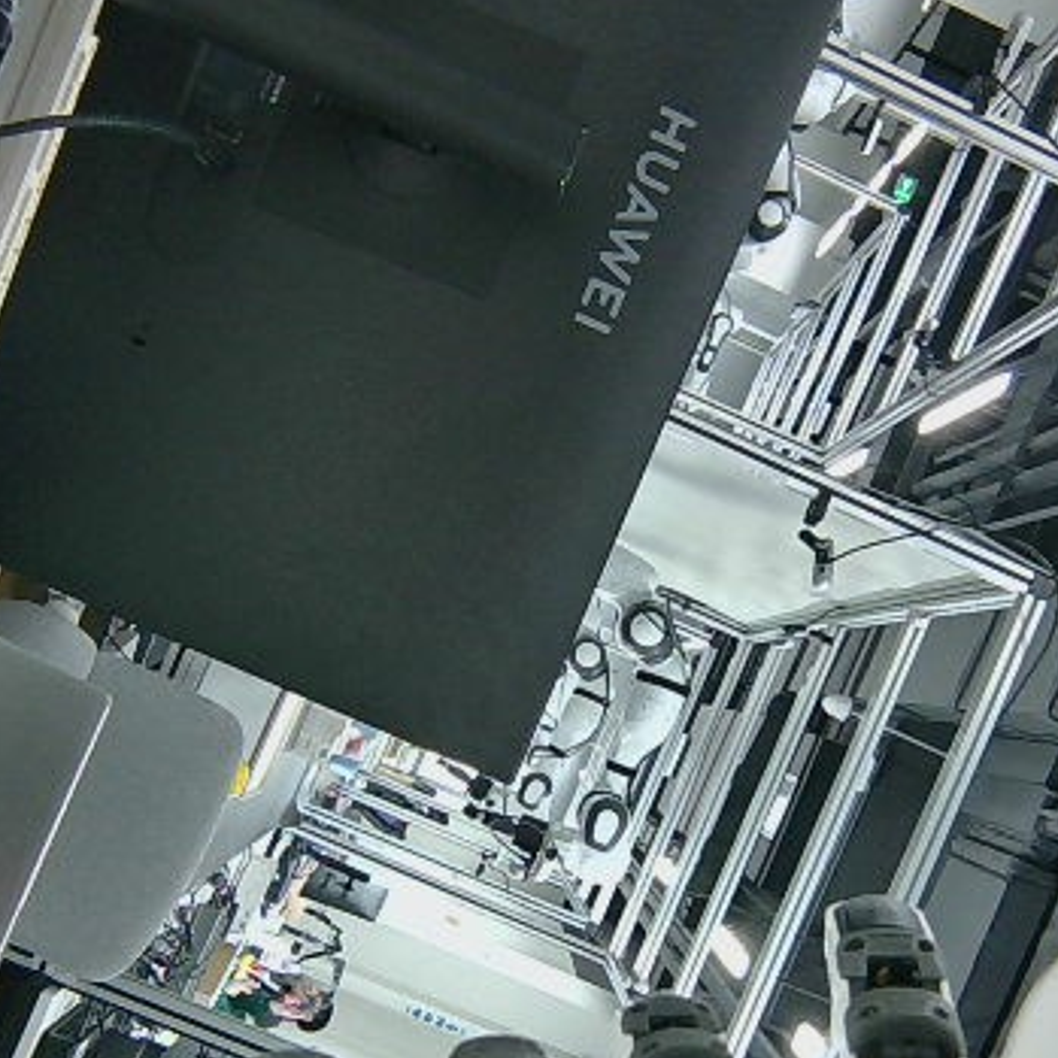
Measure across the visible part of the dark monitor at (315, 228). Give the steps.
True span ≈ 30.2 cm
Opposite edges: (88, 136), (677, 376)
Span in pixels = √((677 - 88)² + (376 - 136)²) = 636 px
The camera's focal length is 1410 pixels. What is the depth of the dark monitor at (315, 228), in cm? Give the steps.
Depth = focal length · true span / span in pixels = 1410 · 30.2 / 636 = 67.0 cm
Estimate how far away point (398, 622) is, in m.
0.675
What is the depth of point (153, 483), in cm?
67.9
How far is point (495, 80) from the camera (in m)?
0.648
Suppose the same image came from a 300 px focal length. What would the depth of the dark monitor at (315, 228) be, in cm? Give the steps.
Depth = focal length · true span / span in pixels = 300 · 30.2 / 636 = 14.2 cm
